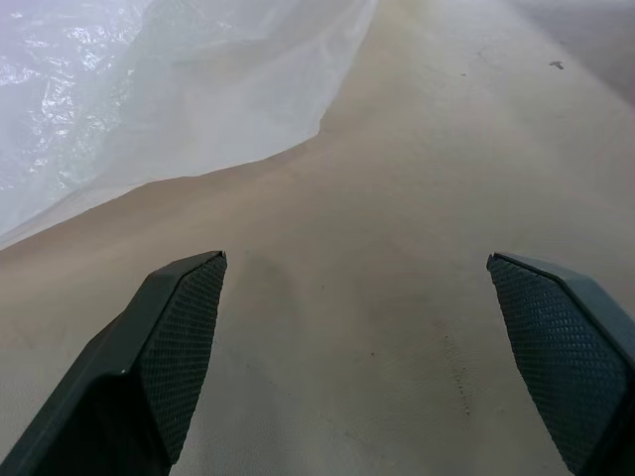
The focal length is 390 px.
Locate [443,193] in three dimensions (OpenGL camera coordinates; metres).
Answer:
(0.045, 0.016, -0.139)

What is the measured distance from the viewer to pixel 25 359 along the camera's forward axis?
103 mm

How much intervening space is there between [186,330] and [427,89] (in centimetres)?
15.0

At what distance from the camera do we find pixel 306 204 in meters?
0.134

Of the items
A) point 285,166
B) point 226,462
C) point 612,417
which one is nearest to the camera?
point 612,417

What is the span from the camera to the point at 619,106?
17.0 centimetres

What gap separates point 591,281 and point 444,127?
4.04 inches

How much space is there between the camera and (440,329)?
10.9cm

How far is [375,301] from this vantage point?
0.114 m

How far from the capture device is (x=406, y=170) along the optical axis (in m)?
0.146

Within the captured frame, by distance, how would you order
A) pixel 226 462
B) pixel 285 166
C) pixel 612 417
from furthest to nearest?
pixel 285 166 → pixel 226 462 → pixel 612 417

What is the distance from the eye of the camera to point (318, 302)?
11.4 cm

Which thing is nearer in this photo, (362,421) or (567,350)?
(567,350)

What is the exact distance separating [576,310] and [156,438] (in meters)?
0.076

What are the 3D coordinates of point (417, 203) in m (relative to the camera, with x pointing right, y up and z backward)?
(0.035, 0.013, -0.136)

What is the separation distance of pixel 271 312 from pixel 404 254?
0.045m

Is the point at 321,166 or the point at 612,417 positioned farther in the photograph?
the point at 321,166

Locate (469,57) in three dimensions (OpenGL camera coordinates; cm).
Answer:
(7.4, 9.0, -19.0)

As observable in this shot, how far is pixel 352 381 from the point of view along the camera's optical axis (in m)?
0.103

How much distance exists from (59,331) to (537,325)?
0.393 feet

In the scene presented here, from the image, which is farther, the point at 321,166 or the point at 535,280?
the point at 321,166

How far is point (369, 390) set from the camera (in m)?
0.102
